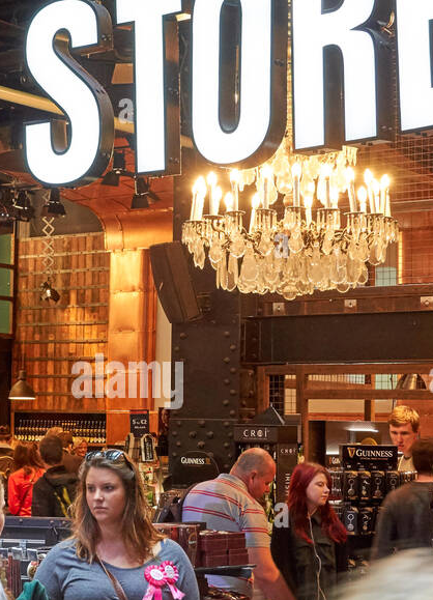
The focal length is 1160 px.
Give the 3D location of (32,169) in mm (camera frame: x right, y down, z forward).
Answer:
(-962, -677, 6094)

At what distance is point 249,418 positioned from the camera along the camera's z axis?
917 cm

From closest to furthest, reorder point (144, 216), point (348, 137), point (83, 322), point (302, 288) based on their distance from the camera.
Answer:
point (348, 137)
point (302, 288)
point (144, 216)
point (83, 322)

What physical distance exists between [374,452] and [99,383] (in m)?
10.3

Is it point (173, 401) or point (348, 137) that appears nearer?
point (348, 137)

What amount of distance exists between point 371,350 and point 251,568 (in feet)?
11.9

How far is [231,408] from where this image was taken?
29.9 ft

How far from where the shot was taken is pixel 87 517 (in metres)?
3.72

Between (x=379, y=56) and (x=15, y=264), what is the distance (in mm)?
17580

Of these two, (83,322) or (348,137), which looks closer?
(348,137)

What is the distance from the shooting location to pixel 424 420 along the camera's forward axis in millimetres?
11125

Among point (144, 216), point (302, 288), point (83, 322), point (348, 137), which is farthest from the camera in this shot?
point (83, 322)

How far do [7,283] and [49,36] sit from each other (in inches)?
640

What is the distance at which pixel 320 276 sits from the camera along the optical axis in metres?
8.15

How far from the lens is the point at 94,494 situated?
3685mm

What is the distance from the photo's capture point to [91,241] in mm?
20918

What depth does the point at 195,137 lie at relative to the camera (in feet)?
18.4

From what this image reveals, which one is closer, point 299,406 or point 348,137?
point 348,137

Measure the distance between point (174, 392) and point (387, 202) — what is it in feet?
7.89

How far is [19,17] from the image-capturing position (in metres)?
7.96

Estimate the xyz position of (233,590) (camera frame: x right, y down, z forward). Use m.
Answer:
(0.08, 1.31, 5.16)

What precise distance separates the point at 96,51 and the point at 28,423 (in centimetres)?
1589

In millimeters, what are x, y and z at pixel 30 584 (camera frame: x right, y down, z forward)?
(-522, 801, 3171)
